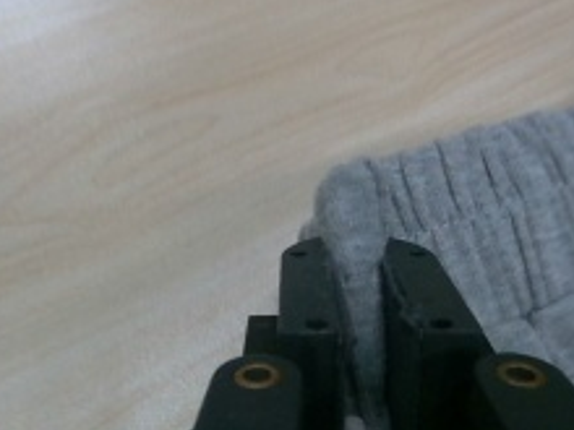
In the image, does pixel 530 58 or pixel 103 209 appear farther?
pixel 530 58

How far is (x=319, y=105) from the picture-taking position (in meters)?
0.166

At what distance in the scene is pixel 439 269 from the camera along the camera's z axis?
96 mm

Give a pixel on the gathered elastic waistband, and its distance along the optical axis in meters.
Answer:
(486,194), 0.146 meters

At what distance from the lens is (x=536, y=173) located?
0.154 m

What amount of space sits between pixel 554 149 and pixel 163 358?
0.121 meters

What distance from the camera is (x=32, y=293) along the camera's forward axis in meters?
0.136

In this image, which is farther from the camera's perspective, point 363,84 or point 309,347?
point 363,84

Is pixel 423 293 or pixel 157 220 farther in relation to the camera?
pixel 157 220

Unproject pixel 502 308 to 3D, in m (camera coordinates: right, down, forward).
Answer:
(0.050, 0.022, 0.129)

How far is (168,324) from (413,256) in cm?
6.2

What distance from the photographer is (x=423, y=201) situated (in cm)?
14.3

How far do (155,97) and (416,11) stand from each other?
0.088 m

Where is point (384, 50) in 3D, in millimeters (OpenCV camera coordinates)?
(30, -50, 176)

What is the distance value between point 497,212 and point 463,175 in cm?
1.3

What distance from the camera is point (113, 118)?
0.159 meters

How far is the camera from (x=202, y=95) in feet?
0.539

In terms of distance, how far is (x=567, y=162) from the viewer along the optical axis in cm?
15.9
